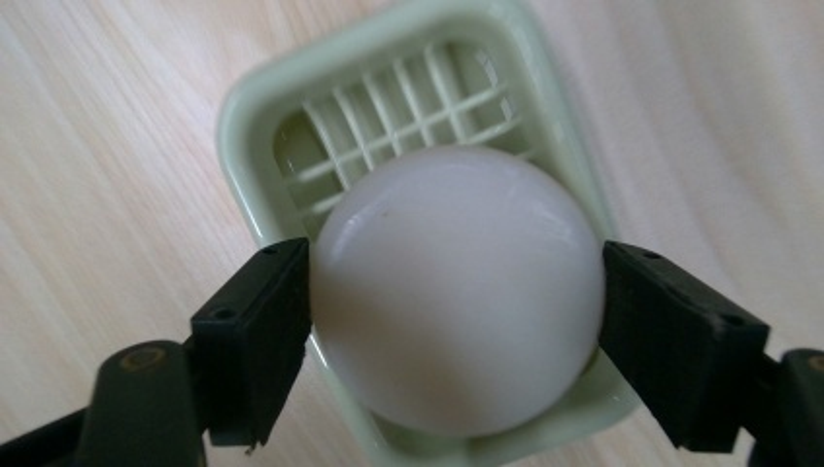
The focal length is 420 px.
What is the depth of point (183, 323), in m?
0.15
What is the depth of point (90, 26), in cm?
12.9
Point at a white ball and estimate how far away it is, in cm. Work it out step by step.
Location: (459, 269)
Endpoints: (457, 146), (457, 434)
Span in pixels = 434 - 146 = 288 px
Actual span ~ 5.6 cm
Depth = focal length * actual span / span in pixels = 420 * 5.6 / 288 = 8.2 cm
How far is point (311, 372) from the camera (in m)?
0.15
